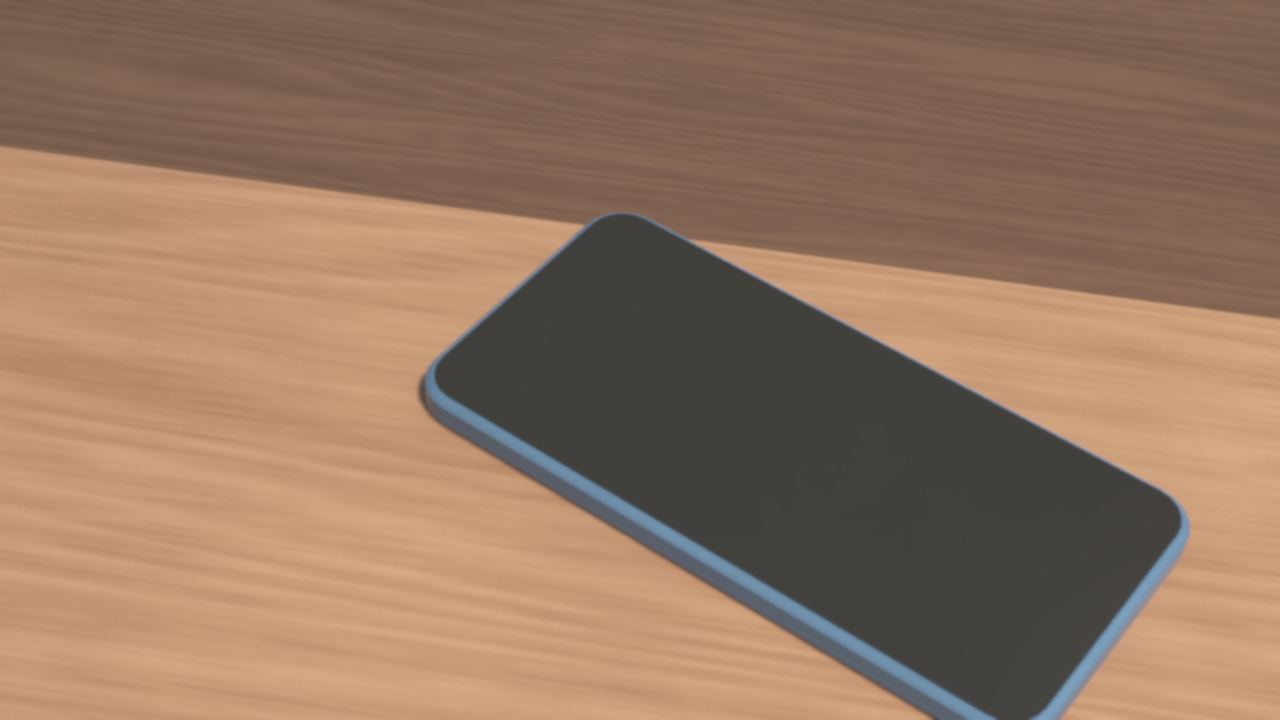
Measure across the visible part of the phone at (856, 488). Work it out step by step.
Physical size ≈ 15.1 cm
Edges: (516, 286), (1117, 643)
Apparent size = sqrt((1117 - 516)^2 + (643 - 286)^2) = 699 px
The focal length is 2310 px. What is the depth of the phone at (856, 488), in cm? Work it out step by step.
Distance from the camera = focal length * physical size / apparent size = 2310 * 15.1 / 699 = 49.9 cm
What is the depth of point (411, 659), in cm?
44.8
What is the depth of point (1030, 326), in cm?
51.5
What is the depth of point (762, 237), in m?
1.581
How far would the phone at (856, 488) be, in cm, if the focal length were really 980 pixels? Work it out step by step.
Distance from the camera = focal length * physical size / apparent size = 980 * 15.1 / 699 = 21.2 cm
